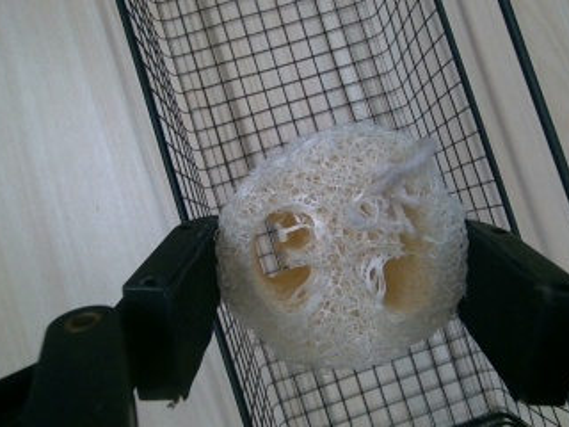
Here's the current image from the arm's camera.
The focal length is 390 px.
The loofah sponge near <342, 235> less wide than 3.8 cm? No.
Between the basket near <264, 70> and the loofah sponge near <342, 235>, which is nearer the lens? The loofah sponge.
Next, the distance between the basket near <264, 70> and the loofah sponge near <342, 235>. ~20.6 cm.
